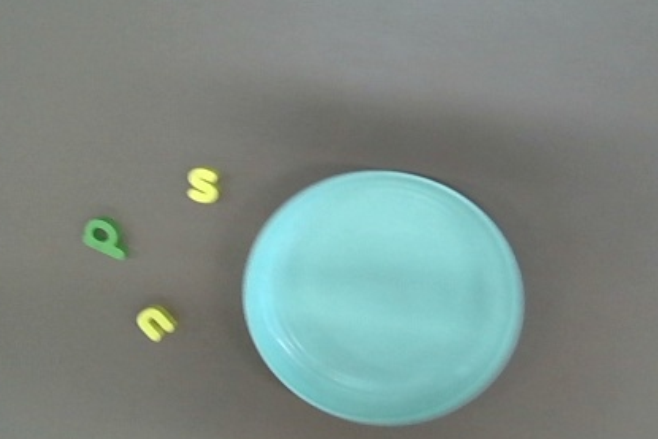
how wide would u say the blue plate is
1: 13 inches 2: 8 inches 3: 21 inches
Answer:
2: 8 inches
